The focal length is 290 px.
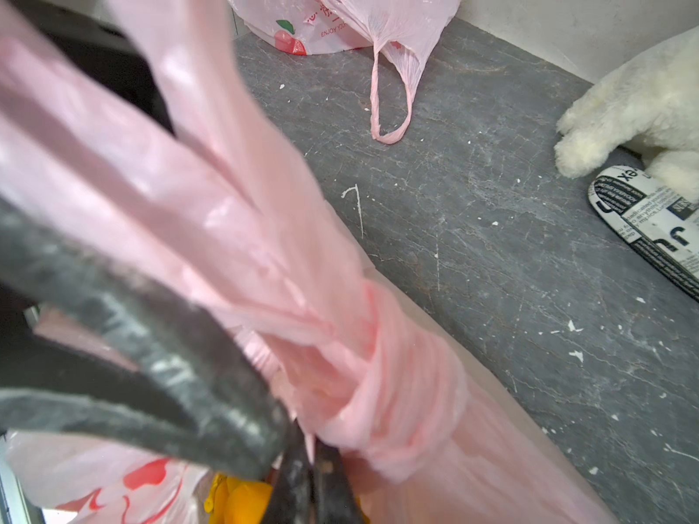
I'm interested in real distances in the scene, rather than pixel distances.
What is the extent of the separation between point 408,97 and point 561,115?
20.4cm

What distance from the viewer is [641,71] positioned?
0.32 meters

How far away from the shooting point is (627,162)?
37.9 cm

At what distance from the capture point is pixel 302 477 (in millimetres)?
67

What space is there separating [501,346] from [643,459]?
0.11m

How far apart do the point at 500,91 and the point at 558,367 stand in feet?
1.14

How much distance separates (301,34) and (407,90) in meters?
0.19

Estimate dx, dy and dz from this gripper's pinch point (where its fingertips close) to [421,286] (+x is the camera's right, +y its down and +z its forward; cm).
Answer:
(7.8, -2.9, 19.8)

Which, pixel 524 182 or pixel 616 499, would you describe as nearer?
pixel 616 499

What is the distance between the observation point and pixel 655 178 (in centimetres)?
33.2

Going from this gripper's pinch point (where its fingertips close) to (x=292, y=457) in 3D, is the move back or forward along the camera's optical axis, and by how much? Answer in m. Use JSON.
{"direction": "back", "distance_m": 0.022}

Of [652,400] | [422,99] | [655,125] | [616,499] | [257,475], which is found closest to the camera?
[257,475]

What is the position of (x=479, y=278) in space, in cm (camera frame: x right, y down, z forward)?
(12.4, 1.5, 30.1)

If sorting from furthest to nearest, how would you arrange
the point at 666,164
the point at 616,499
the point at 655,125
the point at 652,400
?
the point at 666,164 > the point at 655,125 > the point at 652,400 > the point at 616,499

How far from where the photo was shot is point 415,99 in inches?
16.42

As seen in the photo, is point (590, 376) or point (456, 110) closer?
point (590, 376)

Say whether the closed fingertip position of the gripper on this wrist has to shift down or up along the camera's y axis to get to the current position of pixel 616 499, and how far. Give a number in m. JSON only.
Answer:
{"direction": "down", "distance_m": 0.107}

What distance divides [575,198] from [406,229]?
0.20 m

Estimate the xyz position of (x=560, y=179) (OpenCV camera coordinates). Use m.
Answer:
(0.241, -0.089, 0.369)

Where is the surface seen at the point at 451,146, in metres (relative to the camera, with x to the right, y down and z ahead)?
(0.124, -0.134, 0.382)

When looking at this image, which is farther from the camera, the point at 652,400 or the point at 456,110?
the point at 456,110

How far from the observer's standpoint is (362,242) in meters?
0.31

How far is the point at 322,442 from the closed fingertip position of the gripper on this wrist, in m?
0.02

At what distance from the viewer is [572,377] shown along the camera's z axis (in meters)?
0.27

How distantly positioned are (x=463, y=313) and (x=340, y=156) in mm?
214

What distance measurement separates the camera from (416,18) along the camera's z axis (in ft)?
1.27

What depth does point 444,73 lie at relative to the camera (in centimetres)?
44.8
